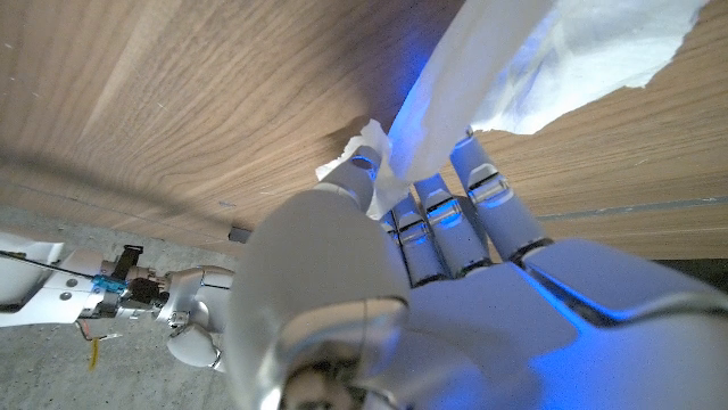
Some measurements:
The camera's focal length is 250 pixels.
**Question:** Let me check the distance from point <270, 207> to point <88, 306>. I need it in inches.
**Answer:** 8.6 in.

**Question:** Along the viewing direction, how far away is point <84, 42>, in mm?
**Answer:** 143 mm.

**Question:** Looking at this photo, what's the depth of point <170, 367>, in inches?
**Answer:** 27.3 in.

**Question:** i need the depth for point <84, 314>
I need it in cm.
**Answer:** 28.7 cm.

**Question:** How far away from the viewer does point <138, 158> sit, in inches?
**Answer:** 10.5 in.

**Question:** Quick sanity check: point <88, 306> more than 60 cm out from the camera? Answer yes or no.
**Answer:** No.

